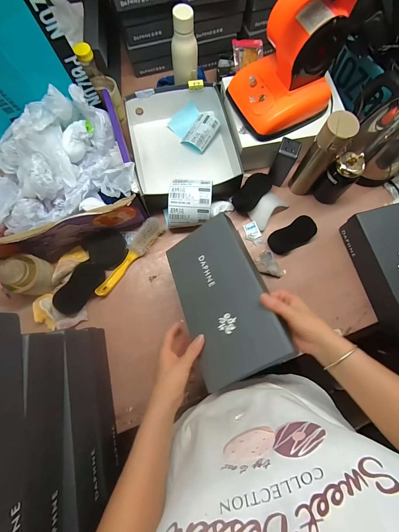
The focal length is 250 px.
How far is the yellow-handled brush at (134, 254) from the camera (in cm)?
63.1
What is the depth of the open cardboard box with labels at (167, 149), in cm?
69.3
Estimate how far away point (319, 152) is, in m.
0.570
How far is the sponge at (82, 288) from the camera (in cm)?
60.1
